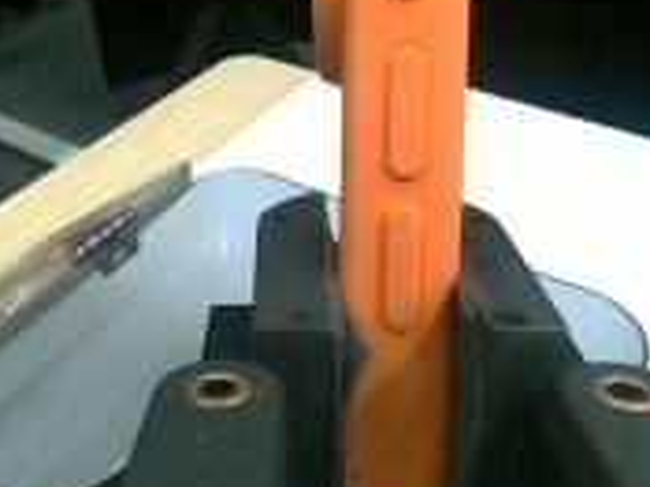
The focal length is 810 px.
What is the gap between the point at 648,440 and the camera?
0.067 metres

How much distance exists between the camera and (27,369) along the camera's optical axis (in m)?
0.359

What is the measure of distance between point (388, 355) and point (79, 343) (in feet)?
1.027

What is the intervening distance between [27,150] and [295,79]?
1226mm

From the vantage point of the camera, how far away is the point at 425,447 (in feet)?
0.281

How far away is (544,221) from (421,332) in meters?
0.385

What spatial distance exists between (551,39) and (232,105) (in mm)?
668

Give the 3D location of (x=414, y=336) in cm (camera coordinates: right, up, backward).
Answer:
(0.9, -0.9, -8.4)

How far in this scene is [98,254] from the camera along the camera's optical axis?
0.276m

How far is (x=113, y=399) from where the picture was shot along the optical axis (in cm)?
34.8

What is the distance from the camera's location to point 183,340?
0.374 meters

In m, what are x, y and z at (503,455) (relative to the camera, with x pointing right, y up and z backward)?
(0.017, -0.021, -0.080)

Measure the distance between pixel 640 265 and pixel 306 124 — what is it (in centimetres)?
22.4

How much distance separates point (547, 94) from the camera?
3.764 feet

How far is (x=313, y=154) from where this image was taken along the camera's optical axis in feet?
1.650

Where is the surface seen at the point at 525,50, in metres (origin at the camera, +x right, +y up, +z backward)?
(0.281, 0.273, -1.133)

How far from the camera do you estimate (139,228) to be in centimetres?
28.8
